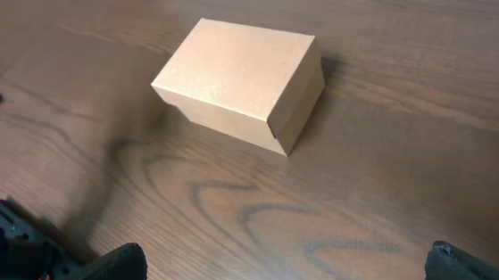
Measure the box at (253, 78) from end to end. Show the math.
Physical size ~ 21.3 cm
Endpoints: (176, 51), (315, 101)
Size in the image = sqrt((315 - 176)**2 + (101 - 51)**2) = 148 px
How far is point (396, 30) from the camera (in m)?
0.460
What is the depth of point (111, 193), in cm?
46.9
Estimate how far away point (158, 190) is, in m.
0.446
